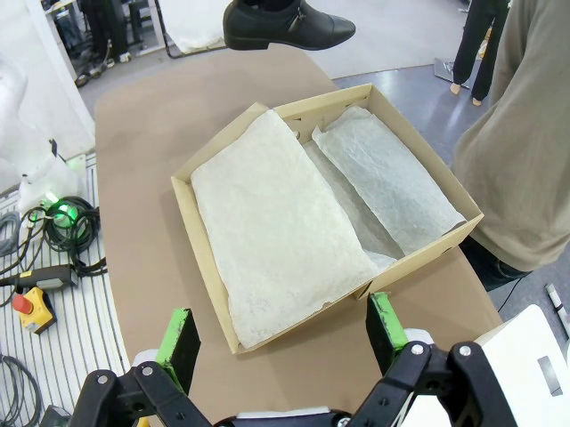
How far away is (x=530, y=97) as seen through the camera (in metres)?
0.39

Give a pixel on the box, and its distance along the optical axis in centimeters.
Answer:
(201,259), 48.2 centimeters

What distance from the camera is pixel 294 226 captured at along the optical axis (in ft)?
1.48

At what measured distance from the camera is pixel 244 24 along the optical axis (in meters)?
0.47

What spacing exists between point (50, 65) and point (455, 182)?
183.7cm

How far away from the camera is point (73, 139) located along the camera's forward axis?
1.66 m

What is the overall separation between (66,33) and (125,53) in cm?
73.9

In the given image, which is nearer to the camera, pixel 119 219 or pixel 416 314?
pixel 416 314

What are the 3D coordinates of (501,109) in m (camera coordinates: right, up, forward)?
(0.387, 0.198, 0.464)

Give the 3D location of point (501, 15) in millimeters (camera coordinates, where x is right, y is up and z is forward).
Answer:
(1428, 1352, 1470)

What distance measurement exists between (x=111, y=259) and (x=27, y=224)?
0.36 m

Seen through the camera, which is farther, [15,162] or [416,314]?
[15,162]

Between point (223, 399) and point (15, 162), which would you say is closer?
point (223, 399)

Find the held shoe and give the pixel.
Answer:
[286,25]

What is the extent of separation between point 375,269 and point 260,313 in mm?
177

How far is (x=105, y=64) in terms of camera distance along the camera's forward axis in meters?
2.32

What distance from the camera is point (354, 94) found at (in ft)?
1.88

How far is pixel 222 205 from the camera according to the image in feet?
1.76

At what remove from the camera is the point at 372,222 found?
0.55 m
